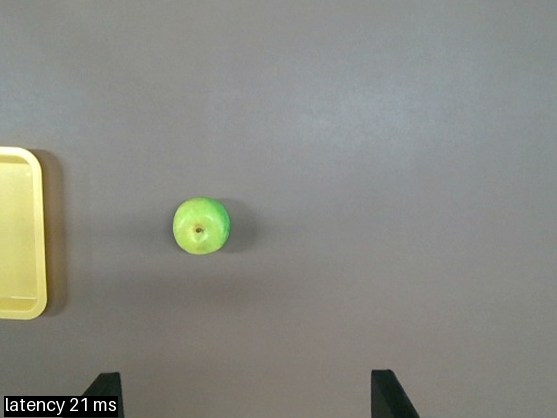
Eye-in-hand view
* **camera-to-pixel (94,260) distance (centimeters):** 66
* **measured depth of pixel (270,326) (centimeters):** 66
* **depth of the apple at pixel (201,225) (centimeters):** 58
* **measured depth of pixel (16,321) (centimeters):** 68
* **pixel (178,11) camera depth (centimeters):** 61
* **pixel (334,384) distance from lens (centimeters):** 67
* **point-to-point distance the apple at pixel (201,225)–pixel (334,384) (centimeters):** 34
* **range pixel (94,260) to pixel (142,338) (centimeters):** 15
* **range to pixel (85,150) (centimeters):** 64
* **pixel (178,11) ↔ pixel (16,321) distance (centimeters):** 55
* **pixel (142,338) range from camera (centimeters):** 67
